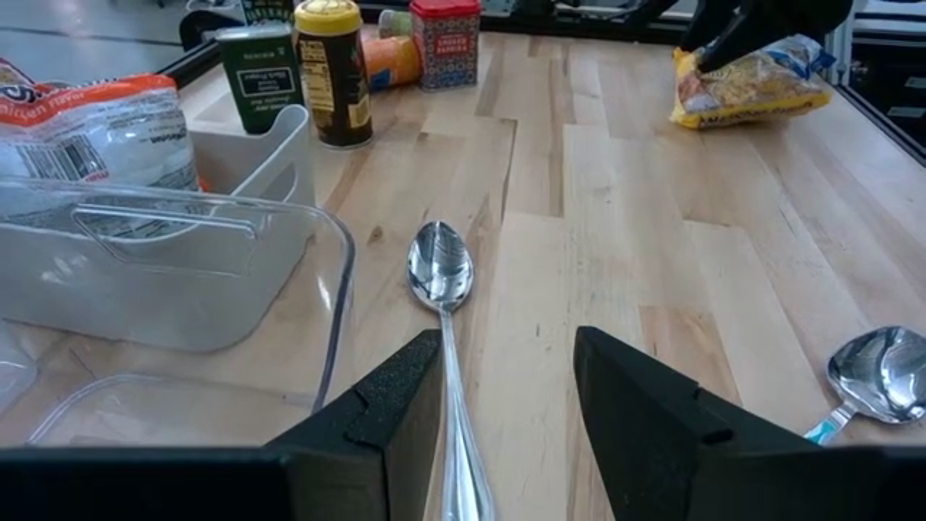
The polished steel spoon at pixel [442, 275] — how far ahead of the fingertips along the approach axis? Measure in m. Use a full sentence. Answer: The forward distance from the fingertips along the tool axis to the polished steel spoon at pixel [442, 275] is 0.156 m.
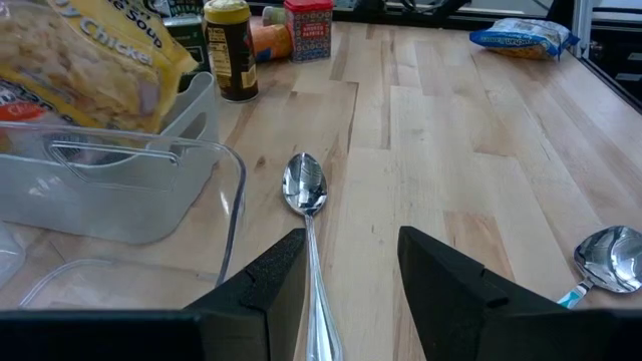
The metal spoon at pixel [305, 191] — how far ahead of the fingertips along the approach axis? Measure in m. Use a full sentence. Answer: The forward distance from the fingertips along the tool axis to the metal spoon at pixel [305, 191] is 0.155 m.
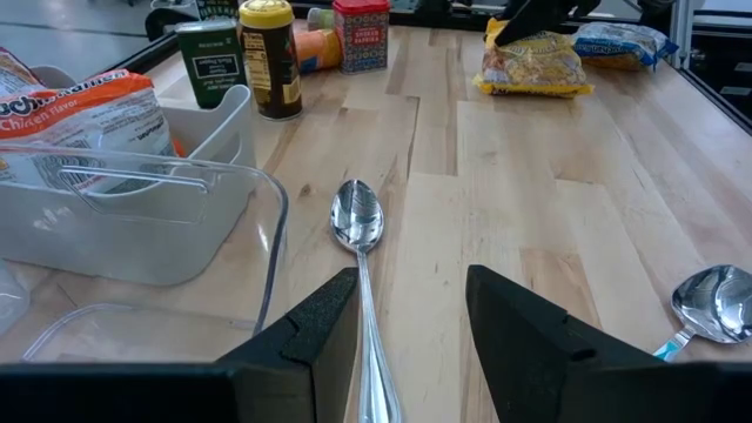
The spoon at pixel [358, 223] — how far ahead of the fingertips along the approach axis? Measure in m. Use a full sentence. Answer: The forward distance from the fingertips along the tool axis to the spoon at pixel [358, 223] is 0.156 m.
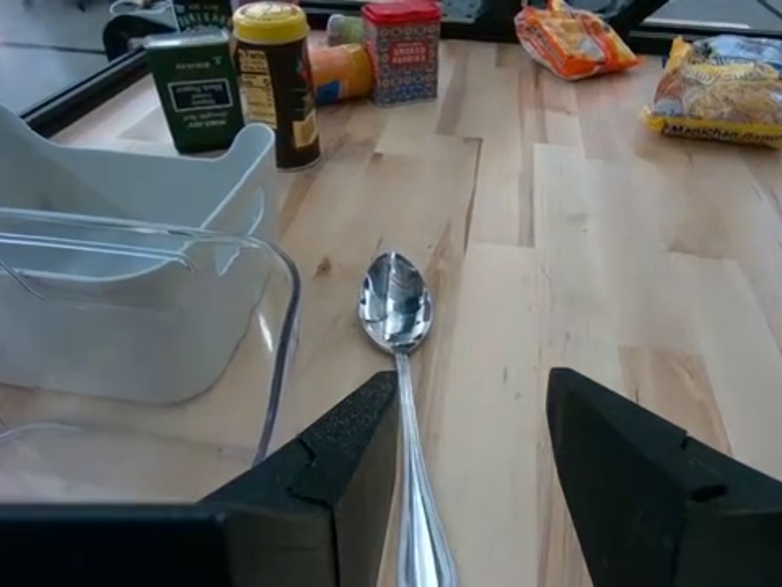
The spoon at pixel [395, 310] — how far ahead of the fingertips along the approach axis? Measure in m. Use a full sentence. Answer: The forward distance from the fingertips along the tool axis to the spoon at pixel [395, 310] is 0.157 m.
